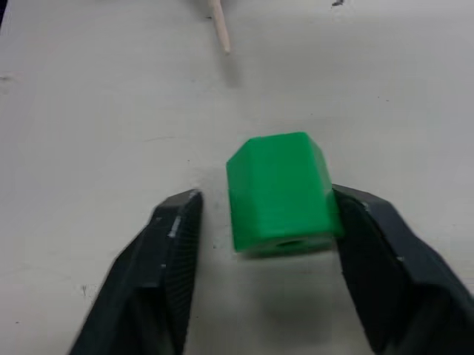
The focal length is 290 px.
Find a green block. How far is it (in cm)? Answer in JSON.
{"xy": [281, 192], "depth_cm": 8.1}
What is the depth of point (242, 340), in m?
0.086
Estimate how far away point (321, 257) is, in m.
0.096
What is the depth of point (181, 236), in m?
0.077
